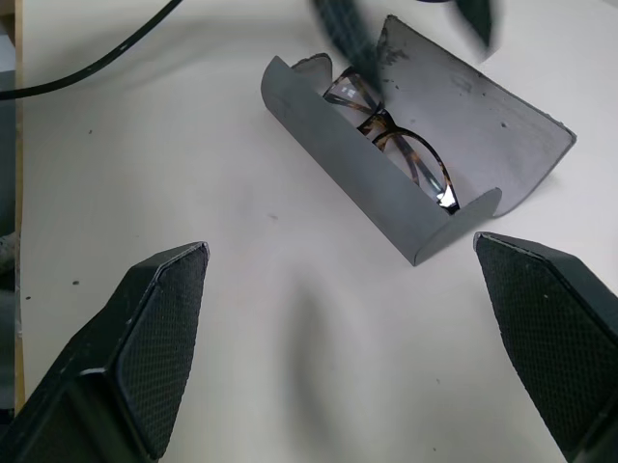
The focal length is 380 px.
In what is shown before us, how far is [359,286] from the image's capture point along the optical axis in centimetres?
18.0

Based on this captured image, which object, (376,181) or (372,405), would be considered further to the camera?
(376,181)

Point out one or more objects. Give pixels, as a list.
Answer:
- glasses (395, 154)

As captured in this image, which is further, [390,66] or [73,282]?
[390,66]

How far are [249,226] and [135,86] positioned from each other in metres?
0.145

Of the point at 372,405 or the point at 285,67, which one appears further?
the point at 285,67

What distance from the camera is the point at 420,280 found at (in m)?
0.184

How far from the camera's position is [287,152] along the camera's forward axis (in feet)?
0.784

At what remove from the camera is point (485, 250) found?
0.097m

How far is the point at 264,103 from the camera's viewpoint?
266mm

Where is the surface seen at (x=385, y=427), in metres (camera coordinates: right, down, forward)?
(0.030, 0.074, 0.140)

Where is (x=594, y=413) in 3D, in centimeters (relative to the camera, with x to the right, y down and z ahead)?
(4.7, 3.0, 6.1)

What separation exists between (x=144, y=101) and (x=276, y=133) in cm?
9.1

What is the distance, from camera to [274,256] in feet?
0.617

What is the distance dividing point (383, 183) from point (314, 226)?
0.042 meters

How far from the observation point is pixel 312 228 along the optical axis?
0.202 metres

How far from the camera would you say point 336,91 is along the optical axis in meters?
0.244
